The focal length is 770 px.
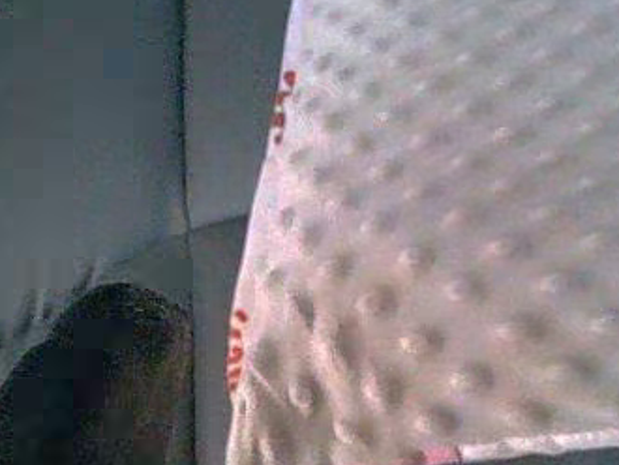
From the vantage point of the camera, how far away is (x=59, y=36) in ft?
1.695

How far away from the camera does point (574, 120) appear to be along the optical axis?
25.3 cm

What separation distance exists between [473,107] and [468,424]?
11.3 centimetres

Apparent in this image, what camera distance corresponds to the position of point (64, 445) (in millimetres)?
69

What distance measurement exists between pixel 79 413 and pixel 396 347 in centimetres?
16.2

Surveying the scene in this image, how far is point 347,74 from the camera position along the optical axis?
0.987 feet

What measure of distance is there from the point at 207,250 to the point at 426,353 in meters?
0.180

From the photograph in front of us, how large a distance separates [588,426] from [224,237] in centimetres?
22.0

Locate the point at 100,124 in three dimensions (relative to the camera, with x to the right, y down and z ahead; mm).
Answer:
(-120, -61, 457)

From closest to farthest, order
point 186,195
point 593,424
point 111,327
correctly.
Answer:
point 111,327
point 593,424
point 186,195

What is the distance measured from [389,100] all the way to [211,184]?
14.9cm

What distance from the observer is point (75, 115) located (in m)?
0.468

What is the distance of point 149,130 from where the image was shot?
44.4cm

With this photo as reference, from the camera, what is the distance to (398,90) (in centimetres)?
28.3

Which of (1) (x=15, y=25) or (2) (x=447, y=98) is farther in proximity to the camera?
(1) (x=15, y=25)

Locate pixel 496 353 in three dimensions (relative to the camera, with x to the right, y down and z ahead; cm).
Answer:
(5.5, 3.6, 21.8)

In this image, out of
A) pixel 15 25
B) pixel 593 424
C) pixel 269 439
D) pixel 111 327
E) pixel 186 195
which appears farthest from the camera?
pixel 15 25

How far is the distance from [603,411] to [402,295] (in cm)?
6.8

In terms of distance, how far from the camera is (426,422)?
21.9 centimetres

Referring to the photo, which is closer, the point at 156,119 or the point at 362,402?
the point at 362,402

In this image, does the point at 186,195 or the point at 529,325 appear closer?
the point at 529,325

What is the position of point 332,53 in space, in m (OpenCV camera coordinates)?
(0.010, -0.072, 0.315)

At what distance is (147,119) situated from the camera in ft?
1.474
